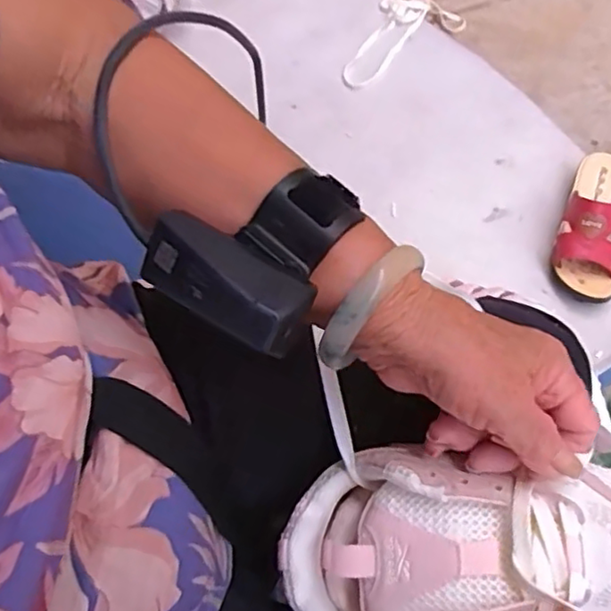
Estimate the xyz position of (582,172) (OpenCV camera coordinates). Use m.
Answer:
(0.397, -0.187, 0.898)

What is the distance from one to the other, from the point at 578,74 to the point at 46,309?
104.3 centimetres

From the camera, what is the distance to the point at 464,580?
0.29 meters

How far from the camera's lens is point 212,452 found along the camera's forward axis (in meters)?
0.37

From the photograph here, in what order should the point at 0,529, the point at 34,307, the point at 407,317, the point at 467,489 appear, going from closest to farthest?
the point at 0,529
the point at 34,307
the point at 407,317
the point at 467,489

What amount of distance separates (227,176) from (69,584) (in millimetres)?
184

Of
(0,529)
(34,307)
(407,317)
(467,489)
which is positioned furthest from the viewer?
(467,489)

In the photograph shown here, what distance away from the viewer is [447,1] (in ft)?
3.81

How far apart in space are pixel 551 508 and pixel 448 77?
92.4 cm

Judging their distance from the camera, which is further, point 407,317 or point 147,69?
point 147,69

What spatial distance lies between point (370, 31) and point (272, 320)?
104.6 centimetres

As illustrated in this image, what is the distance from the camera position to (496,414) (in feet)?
0.86

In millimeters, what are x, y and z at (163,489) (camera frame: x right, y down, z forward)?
(-68, 91, 311)

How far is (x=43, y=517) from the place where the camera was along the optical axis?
0.23m

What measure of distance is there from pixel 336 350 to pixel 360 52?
0.97 metres

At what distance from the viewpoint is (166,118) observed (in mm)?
288

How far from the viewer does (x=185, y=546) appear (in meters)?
0.32

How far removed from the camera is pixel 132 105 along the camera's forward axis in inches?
11.44

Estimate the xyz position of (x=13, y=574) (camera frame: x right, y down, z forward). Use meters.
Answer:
(-0.099, 0.093, 0.220)

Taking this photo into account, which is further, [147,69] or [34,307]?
[147,69]

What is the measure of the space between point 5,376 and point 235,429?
0.575 ft

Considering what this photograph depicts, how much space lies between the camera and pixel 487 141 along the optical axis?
100.7cm
